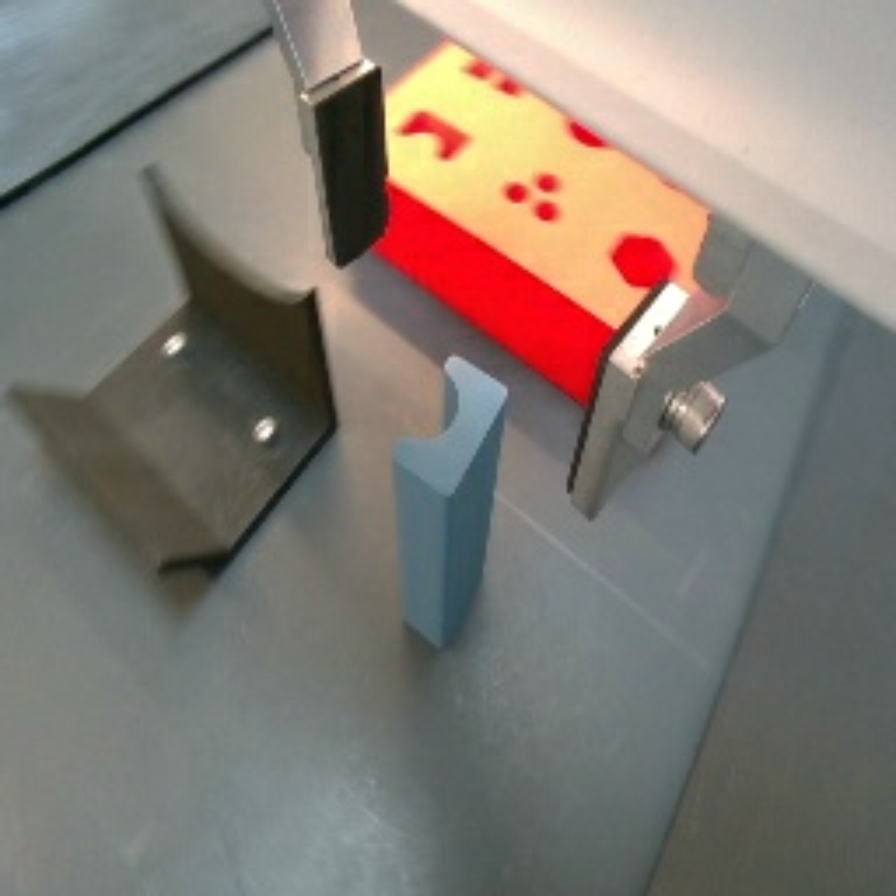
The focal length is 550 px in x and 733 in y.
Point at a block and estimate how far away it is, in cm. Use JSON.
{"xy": [446, 484], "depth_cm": 16.6}
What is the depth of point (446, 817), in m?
0.216
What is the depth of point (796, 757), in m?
0.195
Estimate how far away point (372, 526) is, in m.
0.273
